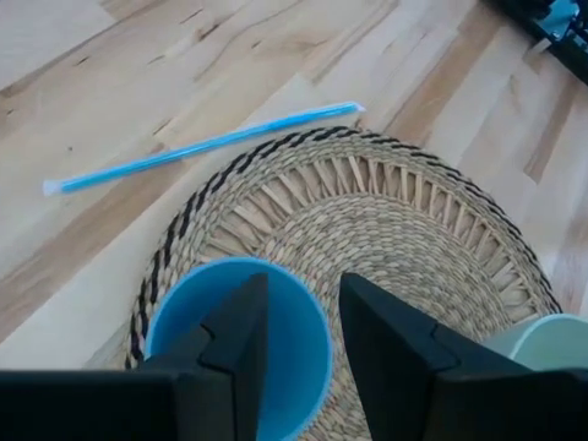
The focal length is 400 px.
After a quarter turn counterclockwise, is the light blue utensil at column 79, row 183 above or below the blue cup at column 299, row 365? below
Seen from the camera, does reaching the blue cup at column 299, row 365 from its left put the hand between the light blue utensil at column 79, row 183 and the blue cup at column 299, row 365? yes
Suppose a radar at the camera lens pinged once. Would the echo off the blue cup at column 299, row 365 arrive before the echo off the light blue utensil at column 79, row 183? yes
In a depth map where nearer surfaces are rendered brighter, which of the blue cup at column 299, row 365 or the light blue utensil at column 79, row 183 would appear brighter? the blue cup
